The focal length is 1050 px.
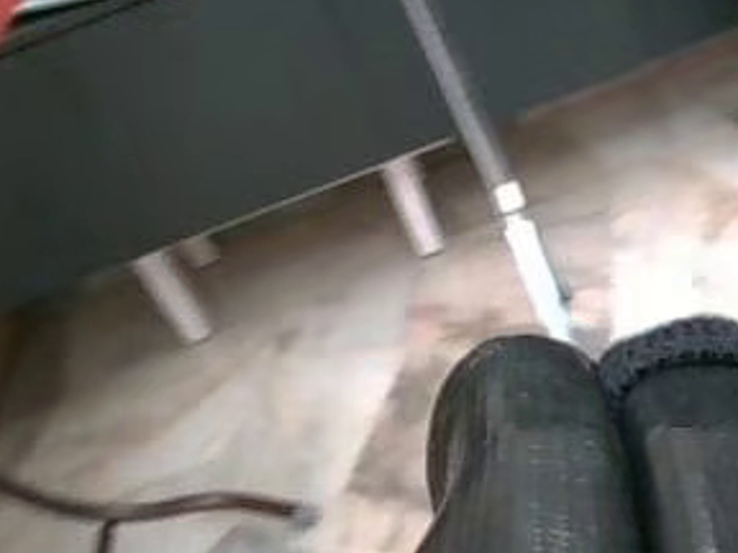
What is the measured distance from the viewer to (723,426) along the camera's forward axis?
0.080m

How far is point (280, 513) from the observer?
123.9 cm

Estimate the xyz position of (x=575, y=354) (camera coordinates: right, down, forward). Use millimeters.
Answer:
(19, 7, 96)

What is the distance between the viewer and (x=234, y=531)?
1306mm

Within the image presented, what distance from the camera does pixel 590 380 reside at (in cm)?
9.1

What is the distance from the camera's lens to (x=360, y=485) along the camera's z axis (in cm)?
128.1

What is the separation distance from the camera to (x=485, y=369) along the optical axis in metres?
0.095

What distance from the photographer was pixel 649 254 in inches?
56.12

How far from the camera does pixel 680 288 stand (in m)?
1.339

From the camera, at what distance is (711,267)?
4.420ft
